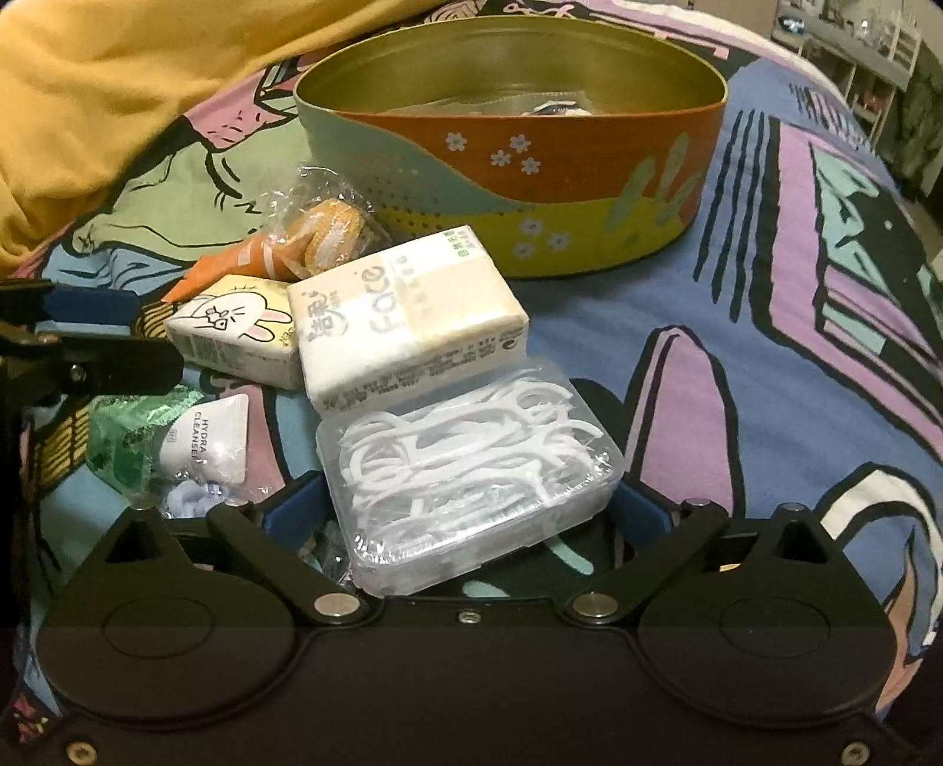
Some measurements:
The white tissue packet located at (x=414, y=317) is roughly 7 centimetres across.
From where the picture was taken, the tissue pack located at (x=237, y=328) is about 17 centimetres away.
